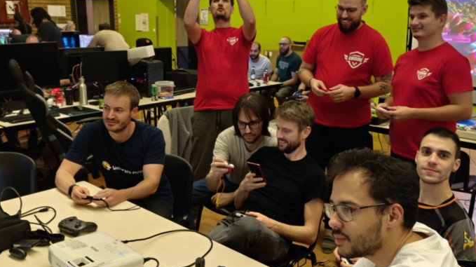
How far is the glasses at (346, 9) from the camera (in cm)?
288.7
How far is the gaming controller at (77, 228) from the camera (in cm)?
203.4
